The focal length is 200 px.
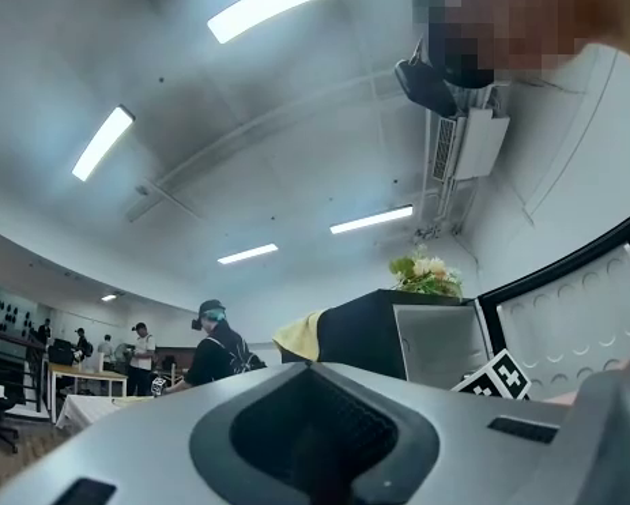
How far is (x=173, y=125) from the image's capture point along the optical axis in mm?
2004

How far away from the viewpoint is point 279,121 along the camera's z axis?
2155 mm

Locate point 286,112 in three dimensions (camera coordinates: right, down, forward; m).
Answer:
(-0.319, -1.581, 2.056)

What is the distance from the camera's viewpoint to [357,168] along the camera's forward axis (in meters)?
2.88

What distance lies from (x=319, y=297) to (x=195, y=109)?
3.75 m

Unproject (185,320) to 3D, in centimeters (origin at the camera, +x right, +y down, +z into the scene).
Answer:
(-322.9, 167.9, 446.4)

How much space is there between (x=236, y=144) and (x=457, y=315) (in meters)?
2.78

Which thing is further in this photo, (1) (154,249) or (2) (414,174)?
(1) (154,249)

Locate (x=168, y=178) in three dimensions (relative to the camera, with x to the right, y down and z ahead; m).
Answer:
(-2.134, -1.091, 2.540)

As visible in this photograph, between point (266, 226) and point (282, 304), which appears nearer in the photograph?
point (266, 226)

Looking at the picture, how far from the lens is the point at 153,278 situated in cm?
359.5

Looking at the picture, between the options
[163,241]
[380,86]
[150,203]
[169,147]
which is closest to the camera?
[380,86]

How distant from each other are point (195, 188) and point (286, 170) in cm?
142.6

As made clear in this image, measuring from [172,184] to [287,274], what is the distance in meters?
2.91

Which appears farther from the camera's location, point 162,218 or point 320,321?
point 162,218

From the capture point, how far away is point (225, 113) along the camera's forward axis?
2029 mm

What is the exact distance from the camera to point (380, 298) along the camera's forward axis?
27.3 cm

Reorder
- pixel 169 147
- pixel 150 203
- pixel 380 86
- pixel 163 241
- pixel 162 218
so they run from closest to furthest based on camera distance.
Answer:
1. pixel 380 86
2. pixel 169 147
3. pixel 150 203
4. pixel 162 218
5. pixel 163 241

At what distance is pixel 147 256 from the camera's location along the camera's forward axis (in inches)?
145.91

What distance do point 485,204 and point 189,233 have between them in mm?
5368

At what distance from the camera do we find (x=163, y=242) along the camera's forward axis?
381.8cm

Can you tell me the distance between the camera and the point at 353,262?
4.23 meters

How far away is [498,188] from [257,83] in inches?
132.85
